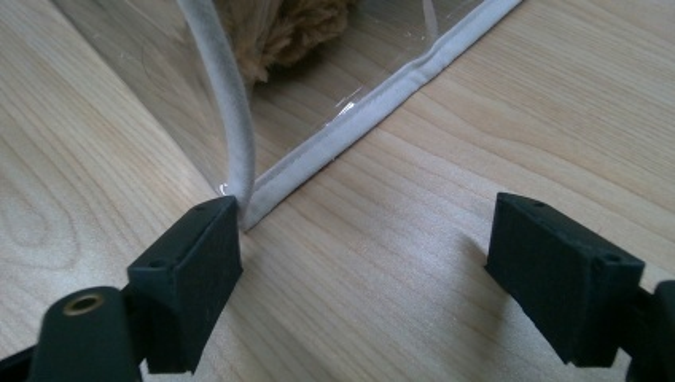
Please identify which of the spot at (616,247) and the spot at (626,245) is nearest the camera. spot at (616,247)
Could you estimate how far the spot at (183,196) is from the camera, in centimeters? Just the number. 11.6
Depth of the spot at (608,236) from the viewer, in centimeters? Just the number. 11.2
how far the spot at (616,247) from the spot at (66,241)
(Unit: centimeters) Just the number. 14.3
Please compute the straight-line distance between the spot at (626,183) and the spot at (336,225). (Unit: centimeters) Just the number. 10.4
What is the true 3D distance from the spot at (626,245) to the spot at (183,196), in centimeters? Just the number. 14.6
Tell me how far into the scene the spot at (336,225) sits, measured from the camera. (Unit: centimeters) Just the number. 11.2
